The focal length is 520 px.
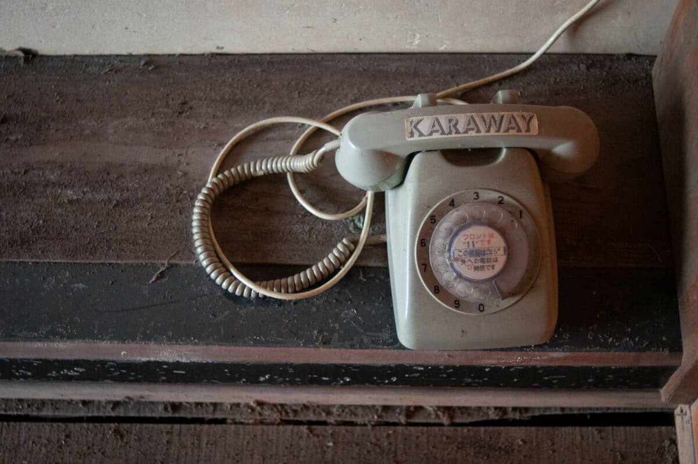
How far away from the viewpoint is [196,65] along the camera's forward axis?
2.86 ft

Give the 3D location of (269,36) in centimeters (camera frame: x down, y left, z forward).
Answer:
(-33, 14, 88)

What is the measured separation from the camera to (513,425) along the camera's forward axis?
880 mm

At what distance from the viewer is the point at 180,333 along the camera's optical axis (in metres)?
0.74

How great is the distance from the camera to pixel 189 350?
29.2 inches

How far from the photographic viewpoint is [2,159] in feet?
2.72

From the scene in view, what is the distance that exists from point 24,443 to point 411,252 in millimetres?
752

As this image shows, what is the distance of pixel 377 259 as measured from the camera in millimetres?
770

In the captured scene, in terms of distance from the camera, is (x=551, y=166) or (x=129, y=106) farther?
(x=129, y=106)

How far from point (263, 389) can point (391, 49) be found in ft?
2.02

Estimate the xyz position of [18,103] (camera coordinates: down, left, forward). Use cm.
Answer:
(-21, 55, 86)

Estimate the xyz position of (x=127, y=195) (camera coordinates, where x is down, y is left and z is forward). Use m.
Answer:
(-0.06, 0.35, 0.81)

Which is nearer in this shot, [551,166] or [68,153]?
[551,166]

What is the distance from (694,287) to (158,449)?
2.81 feet

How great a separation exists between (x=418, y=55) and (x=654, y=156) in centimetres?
41

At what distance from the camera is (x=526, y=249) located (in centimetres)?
63

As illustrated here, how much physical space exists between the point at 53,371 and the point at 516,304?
27.7 inches

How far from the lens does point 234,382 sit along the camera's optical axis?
85 cm

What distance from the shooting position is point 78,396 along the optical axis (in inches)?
34.7

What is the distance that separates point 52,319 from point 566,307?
74 centimetres
